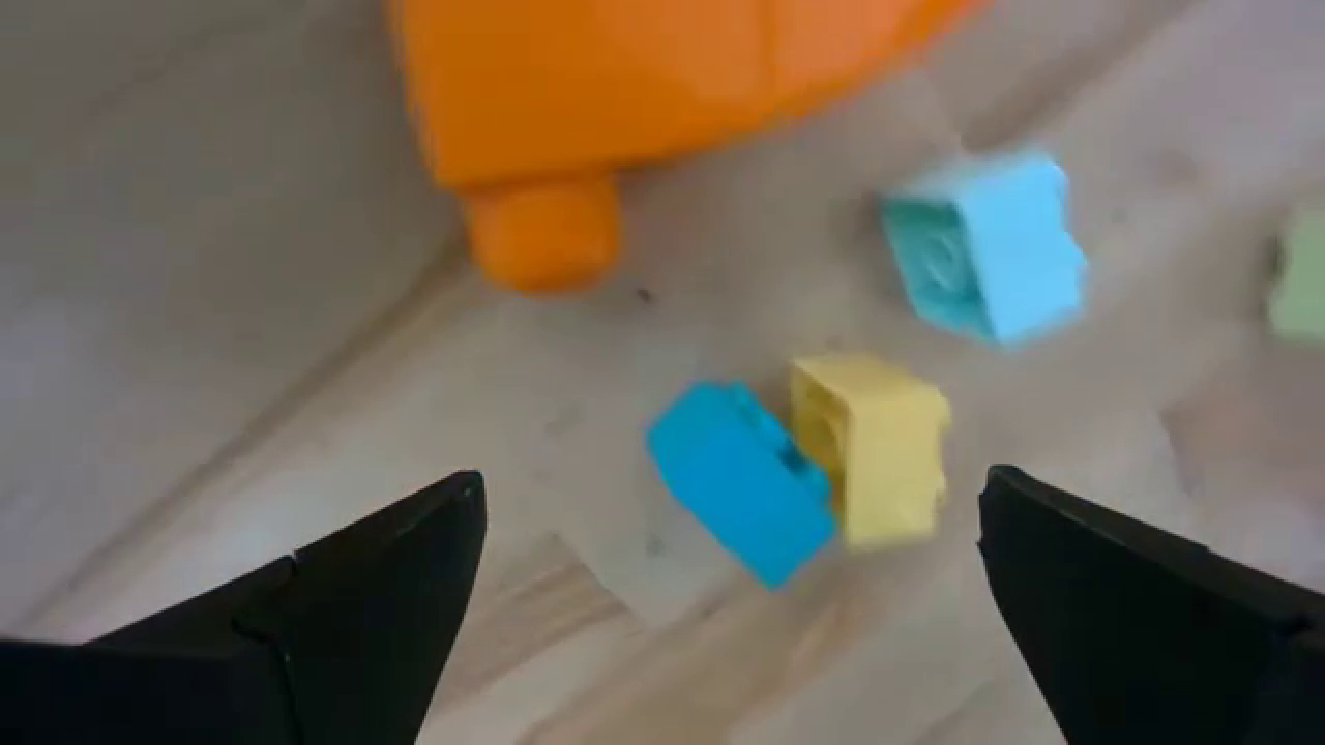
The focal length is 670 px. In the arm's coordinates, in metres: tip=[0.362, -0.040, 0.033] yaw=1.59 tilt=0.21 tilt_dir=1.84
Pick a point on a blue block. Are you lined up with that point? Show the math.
Blue block: pixel (740, 481)
Going straight down, the gripper lands at: (704, 454)
Gap right in the image ≈ 0.006 m
Gap up in the image ≈ -0.005 m
Image right, in the arm's axes = (cos(yaw), sin(yaw)) = (cos(1.59), sin(1.59)) = (-0.019, 1.000)
Image up, in the arm's axes = (-sin(yaw), cos(yaw)) = (-1.000, -0.019)
Move = gap right * image right + gap up * image up = 0.006 * (-0.019, 1.000) + (-0.005) * (-1.000, -0.019) = (0.005, 0.006) m
Target = tip + move = (0.362, -0.040) + (0.005, 0.006) = (0.367, -0.034) m
Distance to move = sqrt(0.005^2 + 0.006^2) = 0.008 m
Lined up (within 0.02 m)? 0.008 < 0.02, so yes
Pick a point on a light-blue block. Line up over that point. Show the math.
Light-blue block: pixel (984, 245)
Going straight down, the gripper lands at: (704, 454)
Gap right in the image ≈ 0.051 m
Gap up in the image ≈ 0.038 m
Image right, in the arm's axes = (cos(yaw), sin(yaw)) = (cos(1.59), sin(1.59)) = (-0.019, 1.000)
Image up, in the arm's axes = (-sin(yaw), cos(yaw)) = (-1.000, -0.019)
Move = gap right * image right + gap up * image up = 0.051 * (-0.019, 1.000) + 0.038 * (-1.000, -0.019) = (-0.039, 0.050) m
Target = tip + move = (0.362, -0.040) + (-0.039, 0.050) = (0.323, 0.010) m
Distance to move = sqrt((-0.039)^2 + 0.050^2) = 0.063 m
Lined up to begin with (within 0.02 m)? 0.063 >= 0.02, so no
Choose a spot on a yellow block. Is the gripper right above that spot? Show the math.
Yellow block: pixel (870, 448)
Going straight down, the gripper lands at: (704, 454)
Gap right in the image ≈ 0.032 m
Gap up in the image ≈ -0.001 m
Image right, in the arm's axes = (cos(yaw), sin(yaw)) = (cos(1.59), sin(1.59)) = (-0.019, 1.000)
Image up, in the arm's axes = (-sin(yaw), cos(yaw)) = (-1.000, -0.019)
Move = gap right * image right + gap up * image up = 0.032 * (-0.019, 1.000) + (-0.001) * (-1.000, -0.019) = (0.000, 0.032) m
Target = tip + move = (0.362, -0.040) + (0.000, 0.032) = (0.362, -0.008) m
Distance to move = sqrt(0.000^2 + 0.032^2) = 0.032 m
Lined up (within 0.02 m)? 0.032 >= 0.02, so no
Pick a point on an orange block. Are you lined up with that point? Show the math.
Orange block: pixel (620, 83)
Going straight down, the gripper lands at: (704, 454)
Gap right in the image ≈ -0.015 m
Gap up in the image ≈ 0.063 m
Image right, in the arm's axes = (cos(yaw), sin(yaw)) = (cos(1.59), sin(1.59)) = (-0.019, 1.000)
Image up, in the arm's axes = (-sin(yaw), cos(yaw)) = (-1.000, -0.019)
Move = gap right * image right + gap up * image up = -0.015 * (-0.019, 1.000) + 0.063 * (-1.000, -0.019) = (-0.063, -0.016) m
Target = tip + move = (0.362, -0.040) + (-0.063, -0.016) = (0.299, -0.056) m
Distance to move = sqrt((-0.063)^2 + (-0.016)^2) = 0.065 m
Lined up (within 0.02 m)? 0.065 >= 0.02, so no
